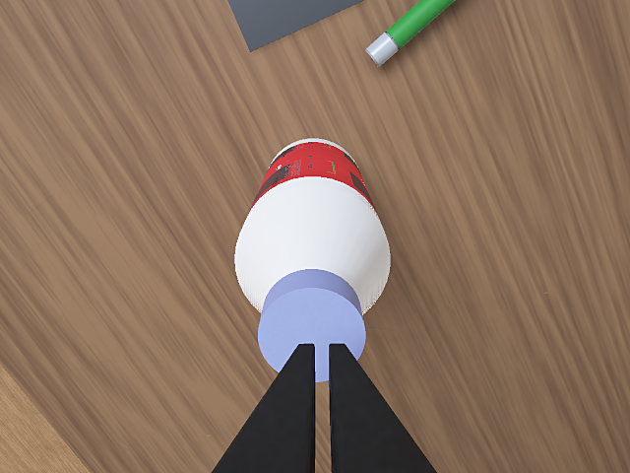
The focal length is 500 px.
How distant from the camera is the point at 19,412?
4.121ft

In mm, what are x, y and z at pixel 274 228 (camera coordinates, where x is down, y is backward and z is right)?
(-3, -169, -14)

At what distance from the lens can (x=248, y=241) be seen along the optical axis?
0.177 meters

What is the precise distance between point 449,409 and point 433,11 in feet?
0.868

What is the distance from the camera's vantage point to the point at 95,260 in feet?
1.055

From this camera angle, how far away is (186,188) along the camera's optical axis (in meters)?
0.306

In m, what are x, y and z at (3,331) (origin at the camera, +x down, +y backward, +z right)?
(0.065, -0.339, -0.212)

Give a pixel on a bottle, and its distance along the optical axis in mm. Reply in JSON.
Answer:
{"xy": [312, 241], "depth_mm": 159}

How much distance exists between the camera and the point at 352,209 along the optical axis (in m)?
0.176

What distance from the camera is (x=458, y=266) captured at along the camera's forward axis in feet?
1.059

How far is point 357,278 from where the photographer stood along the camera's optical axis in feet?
0.524

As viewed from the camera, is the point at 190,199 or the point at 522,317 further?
the point at 522,317

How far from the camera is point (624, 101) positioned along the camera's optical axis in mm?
289

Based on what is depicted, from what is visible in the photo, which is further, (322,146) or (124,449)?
(124,449)

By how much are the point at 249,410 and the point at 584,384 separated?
23.9cm

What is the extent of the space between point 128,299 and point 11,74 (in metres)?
0.150

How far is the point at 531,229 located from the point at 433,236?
0.202 ft
